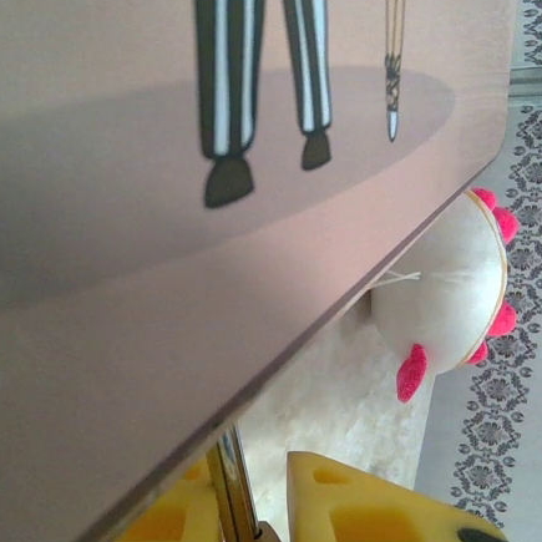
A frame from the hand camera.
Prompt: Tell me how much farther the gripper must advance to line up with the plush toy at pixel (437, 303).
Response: ~184 millimeters

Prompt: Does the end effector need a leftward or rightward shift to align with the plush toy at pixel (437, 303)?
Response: right

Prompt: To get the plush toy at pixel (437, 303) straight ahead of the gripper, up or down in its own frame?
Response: down

